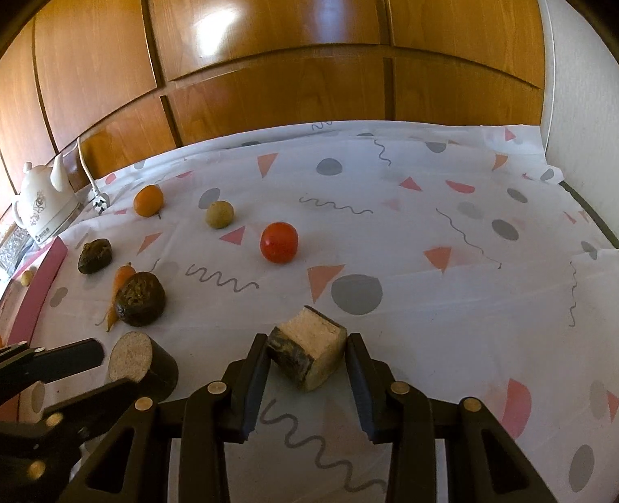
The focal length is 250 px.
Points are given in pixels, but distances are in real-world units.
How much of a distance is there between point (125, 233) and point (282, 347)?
0.856ft

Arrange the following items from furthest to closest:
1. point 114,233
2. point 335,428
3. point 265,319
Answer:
point 114,233 → point 265,319 → point 335,428

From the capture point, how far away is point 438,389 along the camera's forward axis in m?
0.09

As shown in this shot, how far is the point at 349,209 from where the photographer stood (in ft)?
0.70

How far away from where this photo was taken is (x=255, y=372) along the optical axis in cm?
8.4

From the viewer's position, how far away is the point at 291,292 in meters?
0.15

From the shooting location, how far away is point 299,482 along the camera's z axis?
69 mm

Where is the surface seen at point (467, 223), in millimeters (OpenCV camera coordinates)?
(137, -27, 186)

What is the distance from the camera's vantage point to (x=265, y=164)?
0.27 metres

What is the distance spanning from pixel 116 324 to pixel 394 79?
19.02 inches

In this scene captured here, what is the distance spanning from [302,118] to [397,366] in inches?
15.55

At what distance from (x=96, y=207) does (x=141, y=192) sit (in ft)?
0.59

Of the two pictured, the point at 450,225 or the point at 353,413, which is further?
the point at 450,225

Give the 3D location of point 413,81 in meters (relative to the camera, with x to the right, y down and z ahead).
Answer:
(0.174, -0.293, 0.324)

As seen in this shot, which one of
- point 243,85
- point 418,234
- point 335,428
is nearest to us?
point 335,428

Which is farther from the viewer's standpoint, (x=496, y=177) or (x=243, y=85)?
(x=243, y=85)

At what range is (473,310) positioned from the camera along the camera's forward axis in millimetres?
122

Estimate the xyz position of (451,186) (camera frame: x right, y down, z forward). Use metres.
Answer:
(0.154, -0.074, 0.233)

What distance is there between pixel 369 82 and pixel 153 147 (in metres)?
0.41

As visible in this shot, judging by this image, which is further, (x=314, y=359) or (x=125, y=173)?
(x=125, y=173)

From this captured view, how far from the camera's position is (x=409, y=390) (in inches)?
2.75

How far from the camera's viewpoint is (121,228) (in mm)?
248
